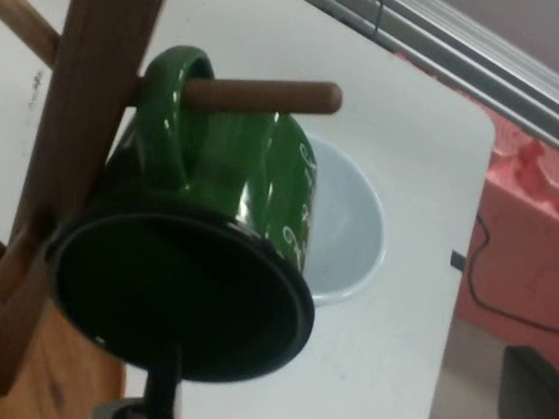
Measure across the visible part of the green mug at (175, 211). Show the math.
Real span ≈ 7.3 cm
Opposite edges: (103, 173), (303, 281)
Apparent span = √((303 - 103)² + (281 - 173)²) = 227 px
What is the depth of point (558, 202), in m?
1.06
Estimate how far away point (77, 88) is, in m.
0.21
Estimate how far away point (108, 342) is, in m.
0.26
